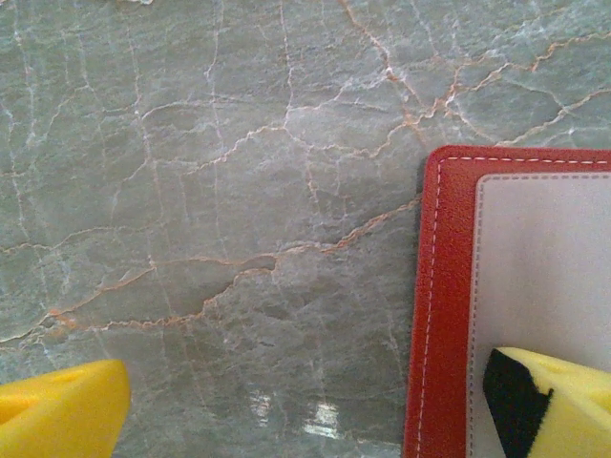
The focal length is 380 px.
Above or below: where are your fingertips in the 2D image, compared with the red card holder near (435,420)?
above
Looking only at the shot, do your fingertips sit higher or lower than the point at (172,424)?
higher
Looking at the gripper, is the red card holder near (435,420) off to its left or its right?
right
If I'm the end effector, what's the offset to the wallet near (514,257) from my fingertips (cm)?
right: 5.3 cm, up: 2.4 cm and forward: 1.4 cm
